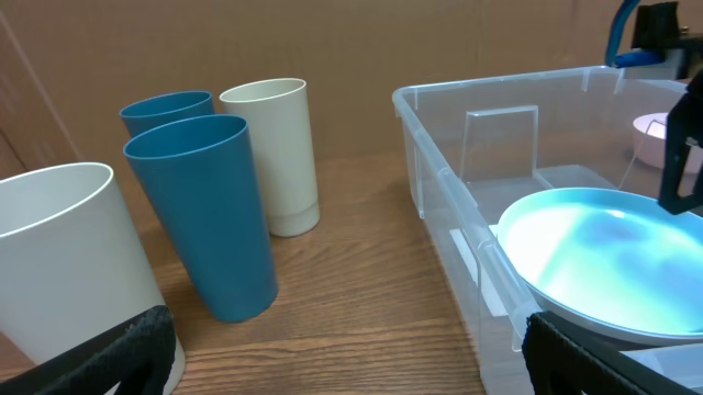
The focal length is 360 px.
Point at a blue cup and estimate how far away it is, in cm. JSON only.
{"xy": [189, 157], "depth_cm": 23.1}
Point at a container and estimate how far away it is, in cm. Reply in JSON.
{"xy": [513, 136], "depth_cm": 44.6}
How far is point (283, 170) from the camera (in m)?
0.376
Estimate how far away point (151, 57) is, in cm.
52.8
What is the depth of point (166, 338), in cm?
9.1
